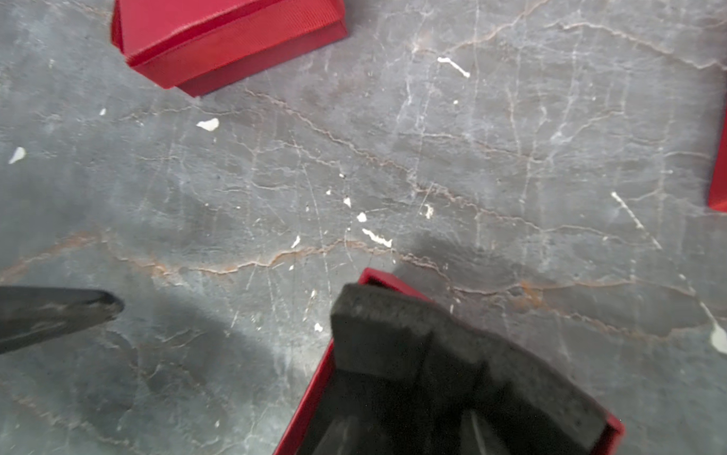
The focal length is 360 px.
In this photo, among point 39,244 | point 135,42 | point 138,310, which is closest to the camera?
point 135,42

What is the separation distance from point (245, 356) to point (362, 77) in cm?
12.1

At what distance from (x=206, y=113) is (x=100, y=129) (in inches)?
2.43

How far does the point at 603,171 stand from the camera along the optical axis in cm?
12.0

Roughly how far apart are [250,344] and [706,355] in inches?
6.58

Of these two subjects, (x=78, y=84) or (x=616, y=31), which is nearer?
(x=616, y=31)

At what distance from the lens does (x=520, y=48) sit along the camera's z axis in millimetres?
136

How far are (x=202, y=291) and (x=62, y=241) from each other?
8.5cm

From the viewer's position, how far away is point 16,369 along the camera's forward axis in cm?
19.4

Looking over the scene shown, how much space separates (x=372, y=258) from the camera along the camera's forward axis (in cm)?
14.4

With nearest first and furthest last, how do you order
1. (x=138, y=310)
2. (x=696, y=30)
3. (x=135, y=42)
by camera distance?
1. (x=696, y=30)
2. (x=135, y=42)
3. (x=138, y=310)

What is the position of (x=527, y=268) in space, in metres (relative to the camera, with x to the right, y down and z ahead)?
(0.061, 0.014, 0.125)

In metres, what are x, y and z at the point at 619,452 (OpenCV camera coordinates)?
(0.085, 0.069, 0.108)

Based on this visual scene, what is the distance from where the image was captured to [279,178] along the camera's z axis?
6.43 inches

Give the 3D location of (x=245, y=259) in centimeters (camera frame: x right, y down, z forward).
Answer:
(-5.0, 1.3, 16.3)

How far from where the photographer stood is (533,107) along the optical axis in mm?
132

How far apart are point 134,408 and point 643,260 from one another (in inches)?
8.41

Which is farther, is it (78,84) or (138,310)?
(78,84)

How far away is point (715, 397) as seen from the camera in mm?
100

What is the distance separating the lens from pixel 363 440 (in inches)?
4.09

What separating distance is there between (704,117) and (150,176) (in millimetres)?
235

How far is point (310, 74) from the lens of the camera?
16.6 centimetres
